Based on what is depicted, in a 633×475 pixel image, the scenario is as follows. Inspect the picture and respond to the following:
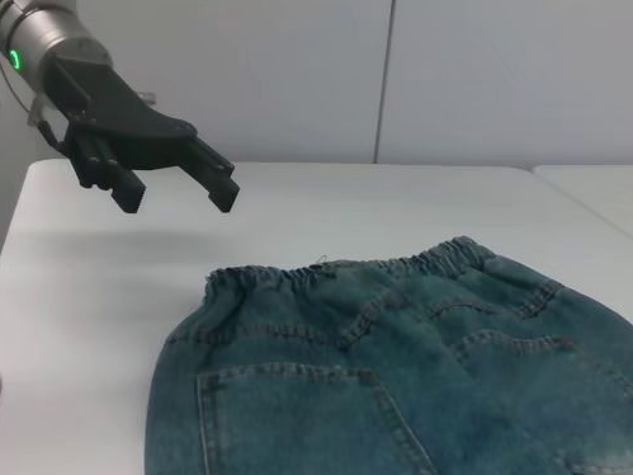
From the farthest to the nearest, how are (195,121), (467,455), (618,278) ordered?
1. (195,121)
2. (618,278)
3. (467,455)

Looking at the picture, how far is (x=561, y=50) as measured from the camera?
95.1 centimetres

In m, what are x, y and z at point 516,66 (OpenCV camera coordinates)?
(0.247, -0.210, 0.948)

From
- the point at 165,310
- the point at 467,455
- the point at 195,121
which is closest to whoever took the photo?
the point at 467,455

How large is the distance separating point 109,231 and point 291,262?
17.0 centimetres

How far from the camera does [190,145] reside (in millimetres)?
509

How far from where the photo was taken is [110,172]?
0.471m

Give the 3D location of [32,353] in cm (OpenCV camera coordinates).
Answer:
(-18.5, 7.6, 50.6)

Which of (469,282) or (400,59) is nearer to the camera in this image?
(469,282)

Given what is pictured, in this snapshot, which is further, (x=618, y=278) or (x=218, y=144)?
(x=218, y=144)

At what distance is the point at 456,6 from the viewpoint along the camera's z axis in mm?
900

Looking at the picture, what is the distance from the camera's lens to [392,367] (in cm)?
50.9

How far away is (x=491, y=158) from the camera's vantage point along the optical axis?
998 millimetres

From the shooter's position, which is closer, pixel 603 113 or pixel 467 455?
pixel 467 455

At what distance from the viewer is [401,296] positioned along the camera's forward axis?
0.588 meters

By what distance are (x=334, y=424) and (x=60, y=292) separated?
0.253 m

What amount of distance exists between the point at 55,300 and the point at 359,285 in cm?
22.8

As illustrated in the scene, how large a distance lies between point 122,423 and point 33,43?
0.839 ft

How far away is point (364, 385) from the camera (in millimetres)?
490

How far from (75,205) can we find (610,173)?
2.196ft

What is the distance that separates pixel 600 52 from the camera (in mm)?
962

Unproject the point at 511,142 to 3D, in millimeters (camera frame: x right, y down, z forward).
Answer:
(253, -122, 994)

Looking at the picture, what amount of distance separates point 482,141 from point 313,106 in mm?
228
